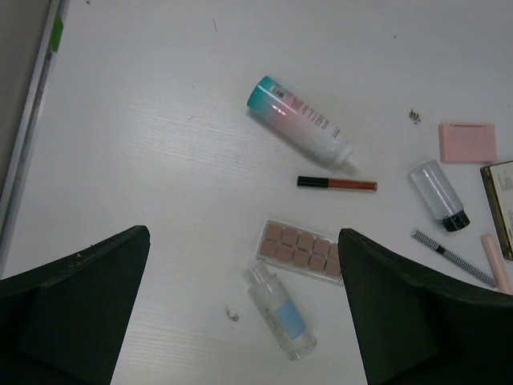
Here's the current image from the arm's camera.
Input: What's the remaining forward stroke to the pink square at (466,142)? I need it in inches.
Output: 10 in
Input: At what distance from the camera does the blue label at (289,317) appear? I need it in inches.
Output: 14 in
Input: How far are you from the brown palette at (298,250)? Measure from the fingertips. I need it in inches.
Output: 10 in
